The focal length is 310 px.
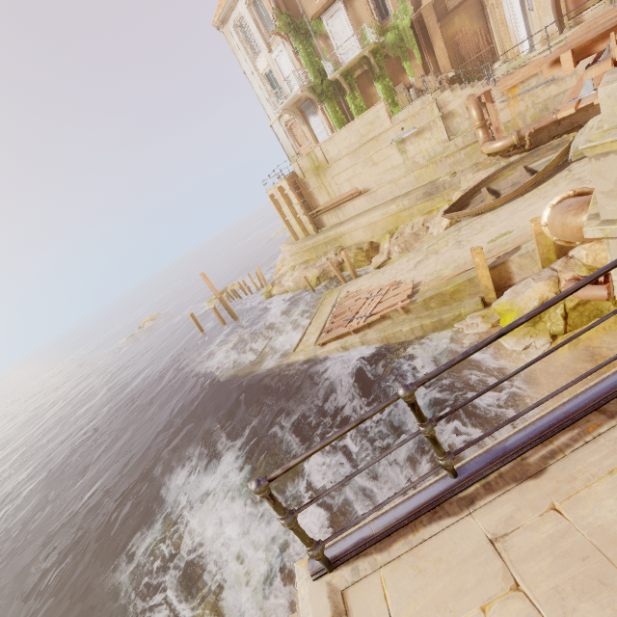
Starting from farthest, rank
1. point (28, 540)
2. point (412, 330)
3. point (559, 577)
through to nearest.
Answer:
point (28, 540)
point (412, 330)
point (559, 577)

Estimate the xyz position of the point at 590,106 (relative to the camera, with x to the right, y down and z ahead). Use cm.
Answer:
(1138, -815, 1245)

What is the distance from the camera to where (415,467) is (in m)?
8.40

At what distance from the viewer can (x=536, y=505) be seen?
2.03 metres

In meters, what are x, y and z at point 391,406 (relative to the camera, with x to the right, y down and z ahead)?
(2.94, 3.45, 10.88)

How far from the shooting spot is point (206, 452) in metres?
15.0

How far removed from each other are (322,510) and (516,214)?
508 inches

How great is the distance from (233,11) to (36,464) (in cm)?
4160

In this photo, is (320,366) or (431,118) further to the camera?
(431,118)

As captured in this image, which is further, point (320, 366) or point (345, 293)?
point (345, 293)

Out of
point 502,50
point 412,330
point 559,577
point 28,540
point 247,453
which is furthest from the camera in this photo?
point 502,50

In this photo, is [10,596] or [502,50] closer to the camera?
[10,596]

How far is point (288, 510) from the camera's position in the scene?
2.14 metres

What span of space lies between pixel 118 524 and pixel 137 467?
368 centimetres

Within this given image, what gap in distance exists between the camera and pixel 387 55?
21.8 metres

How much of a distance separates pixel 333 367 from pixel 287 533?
7171 mm

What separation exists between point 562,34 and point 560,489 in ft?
75.9

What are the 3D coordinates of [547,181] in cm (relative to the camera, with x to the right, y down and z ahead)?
(986, -524, 1275)

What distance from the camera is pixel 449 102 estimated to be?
17391mm

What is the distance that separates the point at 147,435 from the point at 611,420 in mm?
23210

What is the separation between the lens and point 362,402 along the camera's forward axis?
38.8ft

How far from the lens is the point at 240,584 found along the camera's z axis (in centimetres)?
807

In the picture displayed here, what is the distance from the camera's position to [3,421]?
58.7 meters
